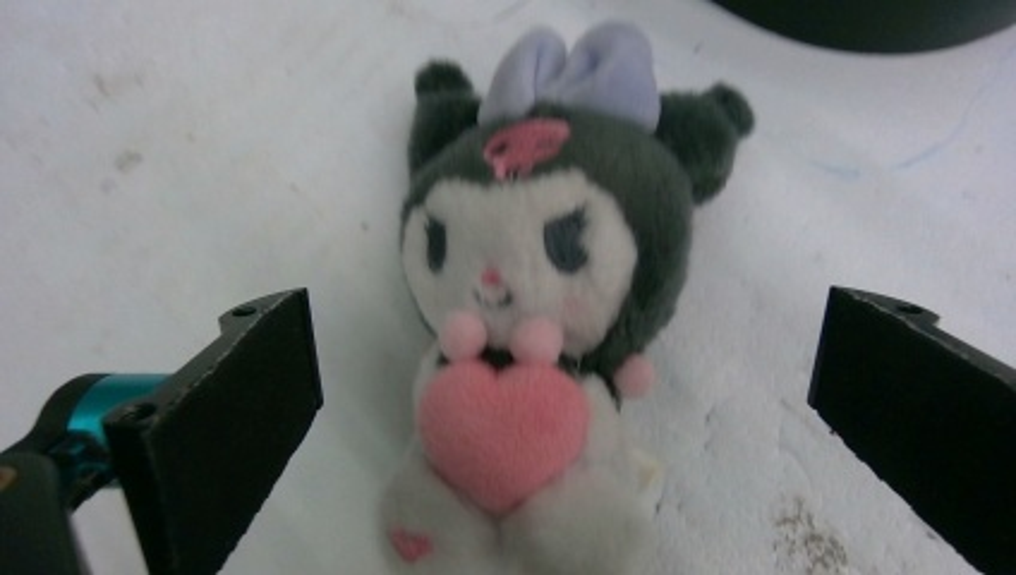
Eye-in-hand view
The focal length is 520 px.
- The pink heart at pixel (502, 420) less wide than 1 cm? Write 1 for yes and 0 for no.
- 0
